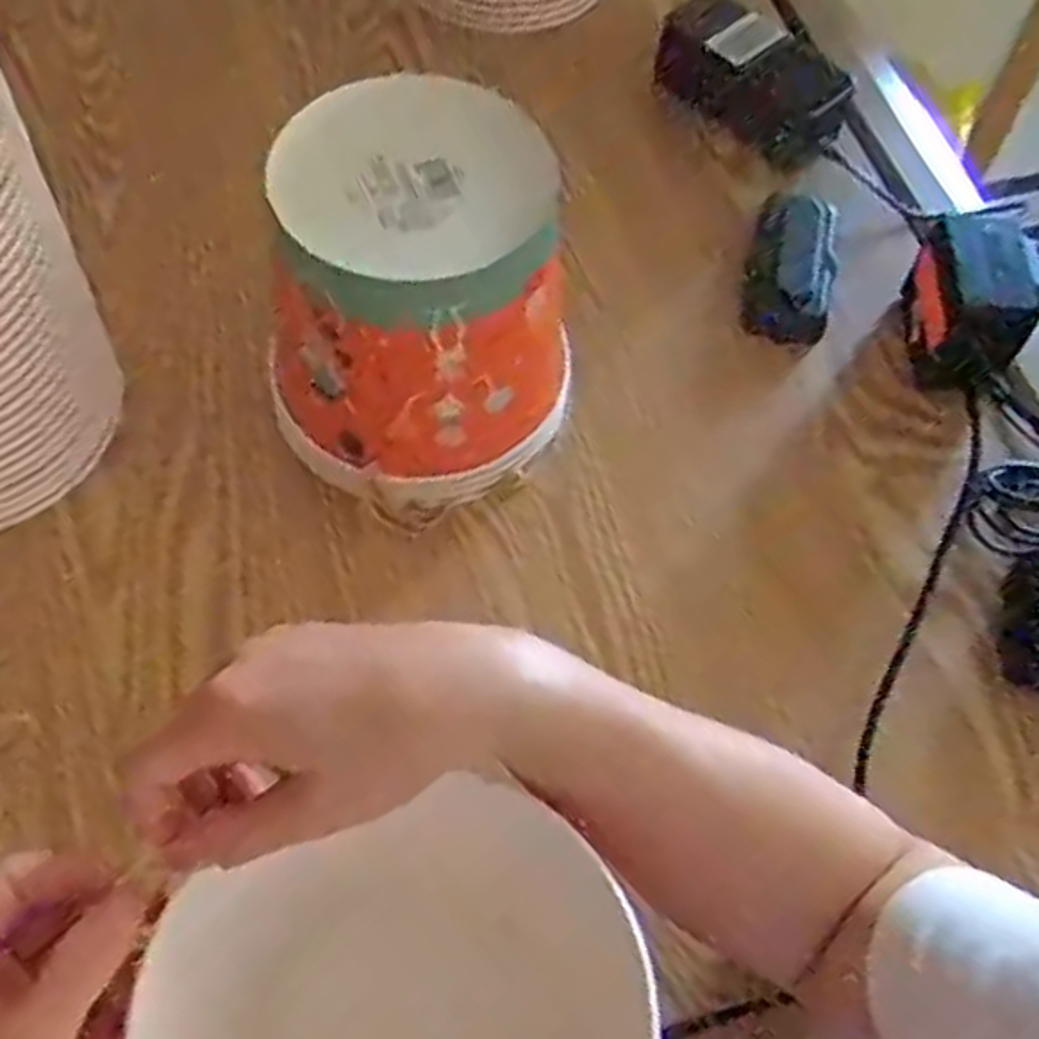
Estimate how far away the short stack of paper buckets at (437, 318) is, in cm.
54.5
